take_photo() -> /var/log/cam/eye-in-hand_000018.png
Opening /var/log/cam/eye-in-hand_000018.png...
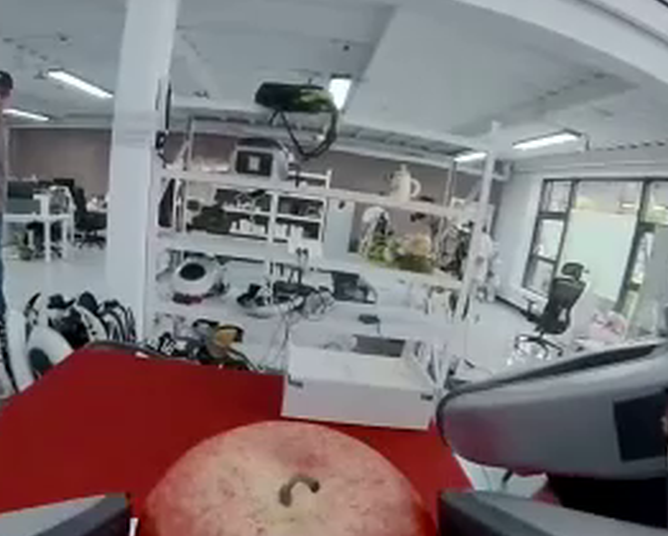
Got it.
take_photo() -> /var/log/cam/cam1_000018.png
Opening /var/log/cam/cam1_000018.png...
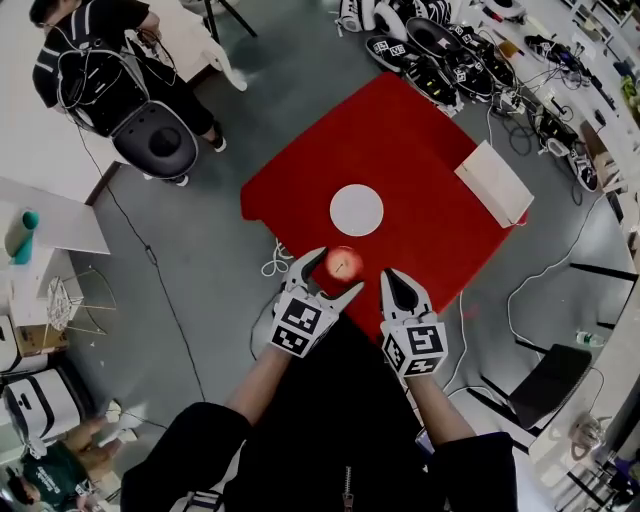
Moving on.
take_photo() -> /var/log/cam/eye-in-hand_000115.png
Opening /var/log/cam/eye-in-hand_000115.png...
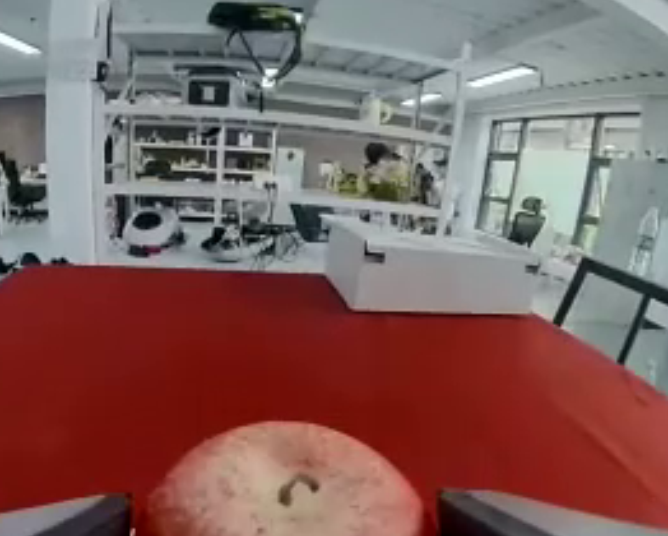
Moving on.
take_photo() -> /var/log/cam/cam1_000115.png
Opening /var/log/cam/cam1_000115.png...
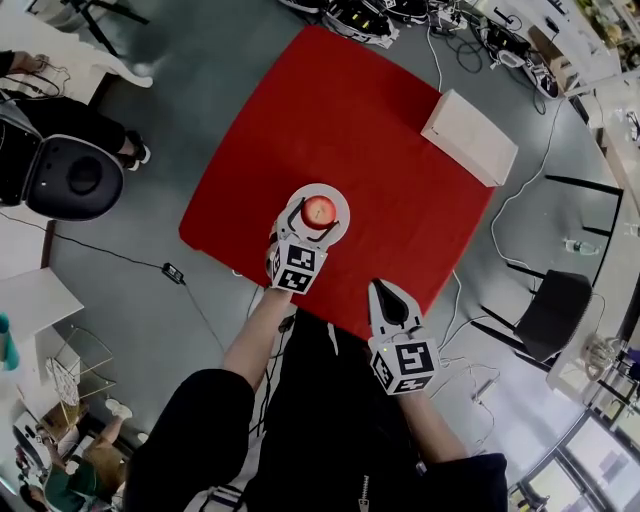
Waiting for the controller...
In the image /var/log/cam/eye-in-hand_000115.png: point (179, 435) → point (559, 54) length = 18 feet.
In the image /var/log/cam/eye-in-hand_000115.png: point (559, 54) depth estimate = 13 feet.
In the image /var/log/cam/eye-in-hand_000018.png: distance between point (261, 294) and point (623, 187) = 18 feet.
